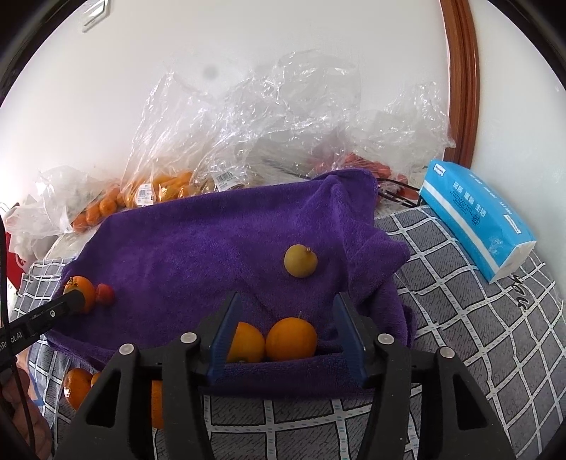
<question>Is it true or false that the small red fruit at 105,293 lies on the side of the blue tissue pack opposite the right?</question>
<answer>true</answer>
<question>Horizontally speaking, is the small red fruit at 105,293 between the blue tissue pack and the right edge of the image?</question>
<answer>no</answer>
